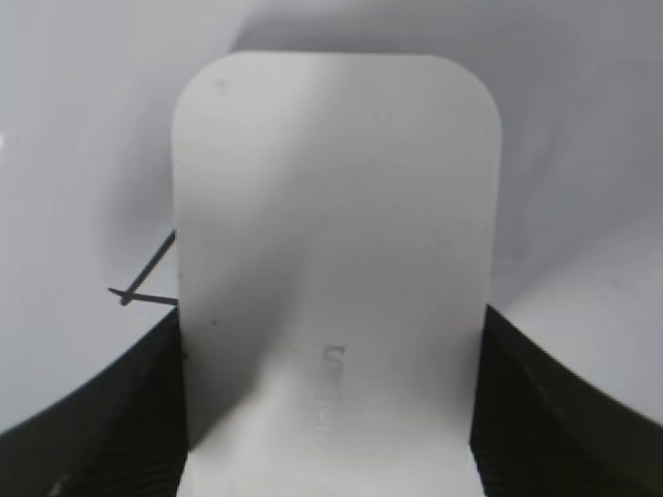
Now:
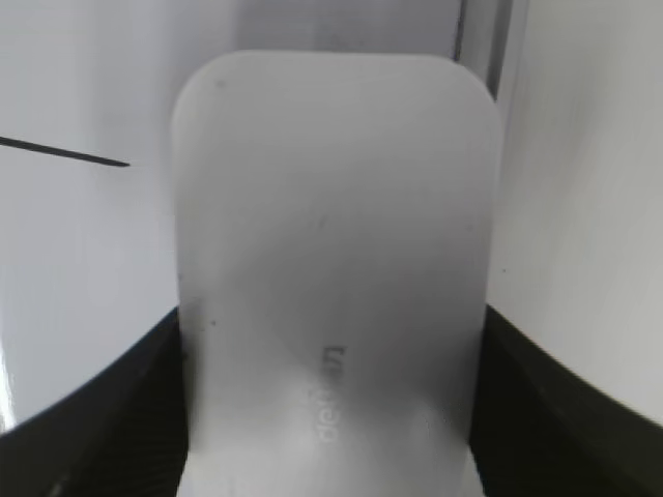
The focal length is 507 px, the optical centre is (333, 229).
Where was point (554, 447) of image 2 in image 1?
on the gripper
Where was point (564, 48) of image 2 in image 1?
out of view
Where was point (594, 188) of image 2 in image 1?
out of view
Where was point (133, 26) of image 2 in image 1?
out of view
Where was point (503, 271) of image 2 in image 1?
out of view
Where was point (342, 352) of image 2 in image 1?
moved
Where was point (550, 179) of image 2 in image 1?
out of view
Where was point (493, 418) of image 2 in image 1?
on the gripper
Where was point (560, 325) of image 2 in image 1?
out of view
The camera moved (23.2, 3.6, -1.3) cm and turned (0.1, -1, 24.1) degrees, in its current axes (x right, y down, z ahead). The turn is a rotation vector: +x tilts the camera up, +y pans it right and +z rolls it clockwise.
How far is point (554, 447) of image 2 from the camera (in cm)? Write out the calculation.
Match in image 1: it moves with the camera, so can't triangulate
Depth ≈ 7.1 cm
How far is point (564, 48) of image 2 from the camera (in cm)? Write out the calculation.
Match in image 1: out of view, so can't triangulate
Depth ≈ 15.3 cm
